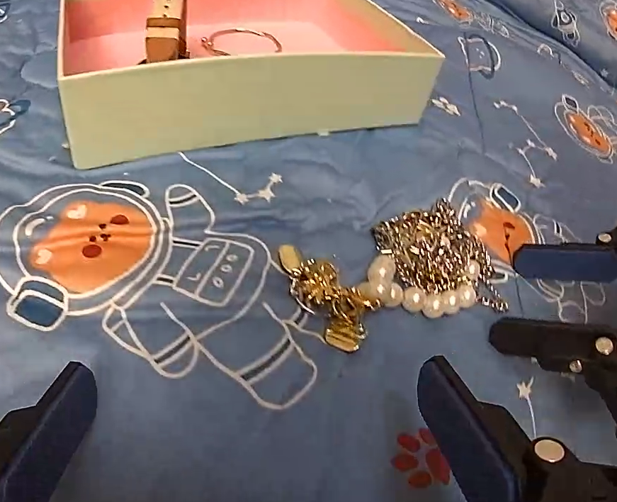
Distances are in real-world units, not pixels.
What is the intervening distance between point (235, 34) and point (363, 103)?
131mm

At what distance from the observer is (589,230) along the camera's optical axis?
0.240 m

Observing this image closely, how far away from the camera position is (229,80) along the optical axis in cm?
17.4

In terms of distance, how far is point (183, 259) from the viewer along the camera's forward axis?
151 mm

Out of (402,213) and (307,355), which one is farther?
(402,213)

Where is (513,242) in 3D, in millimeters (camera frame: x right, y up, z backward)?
(110, 4, -214)

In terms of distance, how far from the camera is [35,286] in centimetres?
12.6

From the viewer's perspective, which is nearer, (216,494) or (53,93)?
(216,494)

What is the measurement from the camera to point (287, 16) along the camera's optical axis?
0.311 metres

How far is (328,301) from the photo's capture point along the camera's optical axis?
15.5cm

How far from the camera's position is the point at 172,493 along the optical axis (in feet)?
0.323

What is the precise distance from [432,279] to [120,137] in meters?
0.145

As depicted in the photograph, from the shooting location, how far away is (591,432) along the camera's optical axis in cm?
14.4

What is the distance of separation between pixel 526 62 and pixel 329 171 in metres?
0.305

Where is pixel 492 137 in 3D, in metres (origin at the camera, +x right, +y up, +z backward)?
(0.132, 0.078, -0.281)

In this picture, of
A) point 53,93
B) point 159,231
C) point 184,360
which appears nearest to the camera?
point 184,360

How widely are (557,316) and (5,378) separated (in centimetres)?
22.6

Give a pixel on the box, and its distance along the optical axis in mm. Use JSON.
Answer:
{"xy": [245, 105], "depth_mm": 188}
